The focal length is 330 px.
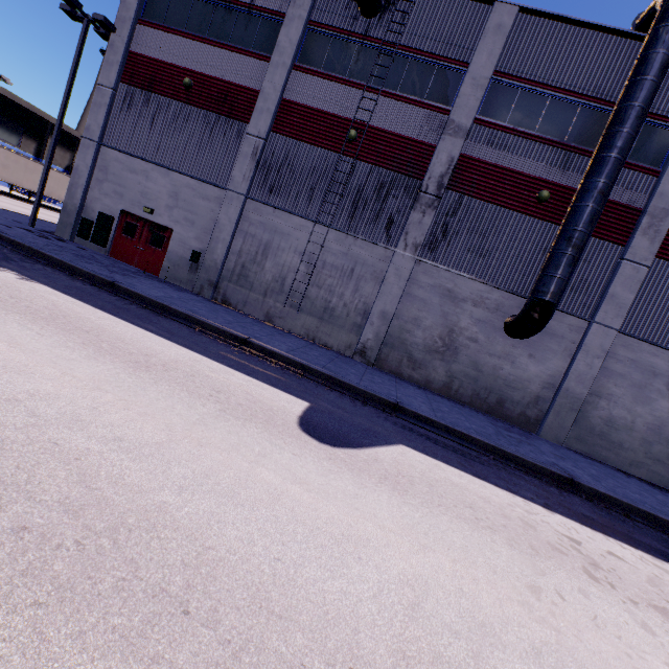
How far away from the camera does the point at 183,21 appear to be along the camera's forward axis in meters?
15.3

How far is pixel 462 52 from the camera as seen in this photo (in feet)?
43.5

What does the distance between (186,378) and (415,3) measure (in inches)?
667

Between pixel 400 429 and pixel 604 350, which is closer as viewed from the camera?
pixel 400 429

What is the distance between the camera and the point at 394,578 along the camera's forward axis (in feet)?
11.5

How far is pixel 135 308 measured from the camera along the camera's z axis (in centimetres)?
996

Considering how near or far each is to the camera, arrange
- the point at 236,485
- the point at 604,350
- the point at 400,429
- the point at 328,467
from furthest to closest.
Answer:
the point at 604,350
the point at 400,429
the point at 328,467
the point at 236,485

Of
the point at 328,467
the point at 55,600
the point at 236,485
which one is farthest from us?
the point at 328,467

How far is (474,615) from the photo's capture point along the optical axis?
11.3ft

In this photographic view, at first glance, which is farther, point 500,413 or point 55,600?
point 500,413

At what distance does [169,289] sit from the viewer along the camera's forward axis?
13992mm

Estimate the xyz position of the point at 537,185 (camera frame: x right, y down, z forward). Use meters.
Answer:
(7.93, -5.81, 13.04)

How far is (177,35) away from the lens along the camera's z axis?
15234 mm

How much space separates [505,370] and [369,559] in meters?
11.9

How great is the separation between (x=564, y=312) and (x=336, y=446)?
11.5m

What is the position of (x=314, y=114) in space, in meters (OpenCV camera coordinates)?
(-0.88, -9.45, 14.37)

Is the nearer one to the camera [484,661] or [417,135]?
[484,661]

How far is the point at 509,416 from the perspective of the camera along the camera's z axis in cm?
1364

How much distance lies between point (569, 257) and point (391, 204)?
22.3 feet

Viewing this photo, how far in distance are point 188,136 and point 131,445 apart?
16.1m

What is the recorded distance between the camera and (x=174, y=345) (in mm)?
8078

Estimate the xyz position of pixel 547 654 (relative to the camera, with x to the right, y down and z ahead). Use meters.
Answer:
(2.11, 3.17, 3.31)

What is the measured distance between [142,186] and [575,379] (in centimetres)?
2066
